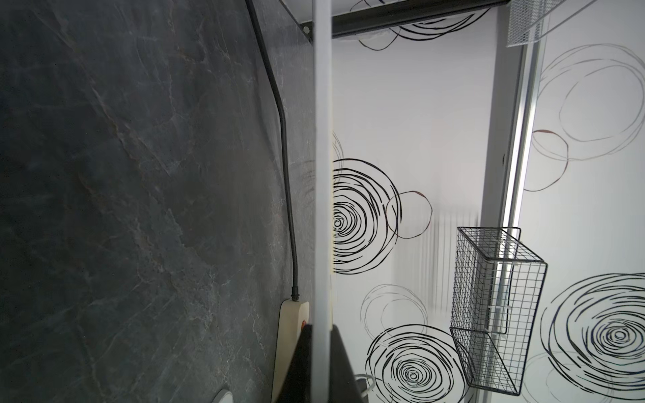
Checking: how far is pixel 441,54 from my camera right now? [cm] Leave out the unit.
50.8
Checking: how far is pixel 557,32 from my camera right now? [cm] Leave out the unit.
43.9
Checking: how far is pixel 549,264 from my camera right now? [cm] Leave out the unit.
52.5
